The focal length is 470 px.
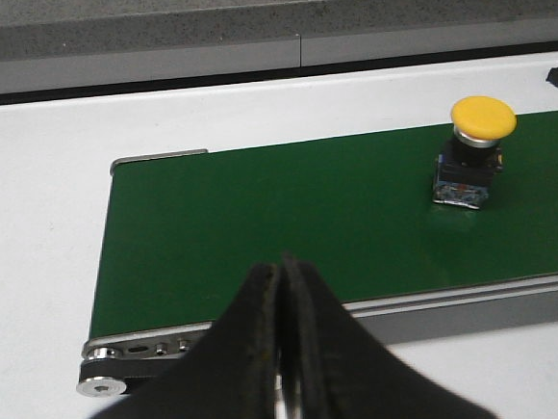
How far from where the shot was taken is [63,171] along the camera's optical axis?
0.477 metres

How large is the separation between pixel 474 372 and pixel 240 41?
396 millimetres

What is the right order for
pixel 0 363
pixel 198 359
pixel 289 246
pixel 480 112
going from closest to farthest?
pixel 198 359, pixel 480 112, pixel 289 246, pixel 0 363

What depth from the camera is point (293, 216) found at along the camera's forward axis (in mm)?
345

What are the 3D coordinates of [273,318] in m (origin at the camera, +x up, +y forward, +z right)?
(-0.022, 0.096, -0.001)

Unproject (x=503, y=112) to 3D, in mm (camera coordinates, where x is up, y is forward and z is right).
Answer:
(60, 292, 139)

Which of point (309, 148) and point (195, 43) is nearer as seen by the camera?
point (309, 148)

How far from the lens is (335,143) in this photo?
39.1cm

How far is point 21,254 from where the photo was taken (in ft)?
1.360

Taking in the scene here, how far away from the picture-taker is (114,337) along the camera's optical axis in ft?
0.955

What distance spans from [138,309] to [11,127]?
0.340 metres

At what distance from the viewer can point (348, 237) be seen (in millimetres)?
330

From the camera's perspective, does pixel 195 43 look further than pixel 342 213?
Yes

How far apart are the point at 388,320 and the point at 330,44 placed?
342 millimetres

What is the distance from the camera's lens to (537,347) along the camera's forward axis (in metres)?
0.346

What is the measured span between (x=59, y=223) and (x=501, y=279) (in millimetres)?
367

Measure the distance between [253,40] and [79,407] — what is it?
0.392 m

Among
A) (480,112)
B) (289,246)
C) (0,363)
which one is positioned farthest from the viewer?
(0,363)

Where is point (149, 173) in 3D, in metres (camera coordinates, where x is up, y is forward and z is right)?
(0.029, 0.377, -0.104)

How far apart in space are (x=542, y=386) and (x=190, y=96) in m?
0.436

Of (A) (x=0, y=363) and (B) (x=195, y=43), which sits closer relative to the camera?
(A) (x=0, y=363)

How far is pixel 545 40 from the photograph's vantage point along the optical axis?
0.566 meters

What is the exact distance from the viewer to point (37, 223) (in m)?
0.435
